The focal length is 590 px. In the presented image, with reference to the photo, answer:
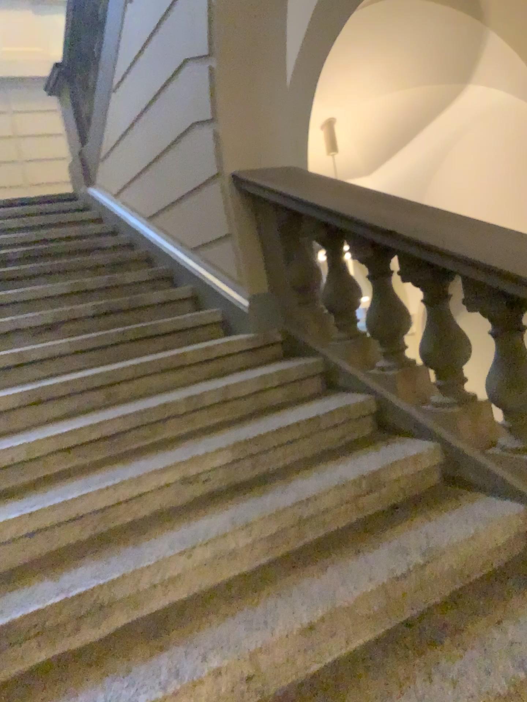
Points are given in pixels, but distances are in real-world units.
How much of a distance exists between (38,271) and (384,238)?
2.33 meters

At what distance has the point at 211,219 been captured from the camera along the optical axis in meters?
3.16

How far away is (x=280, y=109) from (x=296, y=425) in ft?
5.49

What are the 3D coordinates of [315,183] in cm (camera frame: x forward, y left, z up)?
(262, -24, 71)

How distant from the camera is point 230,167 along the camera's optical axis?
114 inches

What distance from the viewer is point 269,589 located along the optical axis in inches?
64.0

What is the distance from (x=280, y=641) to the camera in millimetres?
1399

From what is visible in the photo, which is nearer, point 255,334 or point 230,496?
point 230,496

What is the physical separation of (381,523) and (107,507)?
34.5 inches

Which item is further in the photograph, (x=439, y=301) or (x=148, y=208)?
(x=148, y=208)

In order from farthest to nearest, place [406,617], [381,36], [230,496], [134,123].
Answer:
1. [381,36]
2. [134,123]
3. [230,496]
4. [406,617]

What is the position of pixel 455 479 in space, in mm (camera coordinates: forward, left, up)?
(2088, -684, -483)

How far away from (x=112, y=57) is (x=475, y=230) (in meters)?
3.08

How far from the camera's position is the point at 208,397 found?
2.43 m

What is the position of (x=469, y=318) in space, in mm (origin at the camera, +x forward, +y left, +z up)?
(1921, -674, 82)

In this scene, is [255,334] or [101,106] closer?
[255,334]

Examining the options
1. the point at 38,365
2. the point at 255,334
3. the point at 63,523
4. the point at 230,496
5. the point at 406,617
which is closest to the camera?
the point at 406,617

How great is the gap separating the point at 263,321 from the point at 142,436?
960mm

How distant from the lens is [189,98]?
9.91 feet

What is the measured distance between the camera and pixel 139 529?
1838mm

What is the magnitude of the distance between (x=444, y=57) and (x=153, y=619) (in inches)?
174

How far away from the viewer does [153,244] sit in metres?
3.77

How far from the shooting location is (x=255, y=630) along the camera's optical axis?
1442 mm
